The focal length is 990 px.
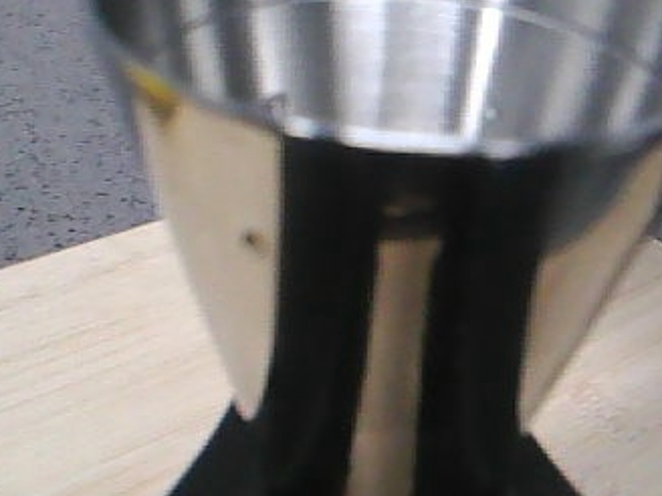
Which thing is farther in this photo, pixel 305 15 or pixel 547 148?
pixel 305 15

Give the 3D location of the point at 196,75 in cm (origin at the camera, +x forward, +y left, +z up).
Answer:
(8.8, 1.2, 1.5)

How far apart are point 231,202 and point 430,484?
2.9 cm

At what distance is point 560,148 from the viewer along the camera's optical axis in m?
0.056

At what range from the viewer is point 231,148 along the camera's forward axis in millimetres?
57

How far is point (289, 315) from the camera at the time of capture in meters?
0.066

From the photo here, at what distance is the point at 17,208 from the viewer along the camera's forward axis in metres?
0.338

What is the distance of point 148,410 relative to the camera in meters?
0.248

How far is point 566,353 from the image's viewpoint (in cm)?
7.5

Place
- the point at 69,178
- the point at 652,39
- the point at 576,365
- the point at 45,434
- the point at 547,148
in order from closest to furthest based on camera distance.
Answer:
the point at 547,148 < the point at 652,39 < the point at 45,434 < the point at 576,365 < the point at 69,178

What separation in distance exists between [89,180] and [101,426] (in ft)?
0.435

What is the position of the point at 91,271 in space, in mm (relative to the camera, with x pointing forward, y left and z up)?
(288, 68, -6)

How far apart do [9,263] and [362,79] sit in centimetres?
24.2

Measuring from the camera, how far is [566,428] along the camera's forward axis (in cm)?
25.0

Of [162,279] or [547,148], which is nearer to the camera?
[547,148]

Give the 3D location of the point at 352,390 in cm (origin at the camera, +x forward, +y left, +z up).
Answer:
(6.9, -0.1, -1.0)

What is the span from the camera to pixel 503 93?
101mm

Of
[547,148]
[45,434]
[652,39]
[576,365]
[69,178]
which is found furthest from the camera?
[69,178]

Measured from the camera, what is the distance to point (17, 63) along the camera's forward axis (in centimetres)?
41.9

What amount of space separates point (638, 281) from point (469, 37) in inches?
8.50

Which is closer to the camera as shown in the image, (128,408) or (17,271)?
(128,408)
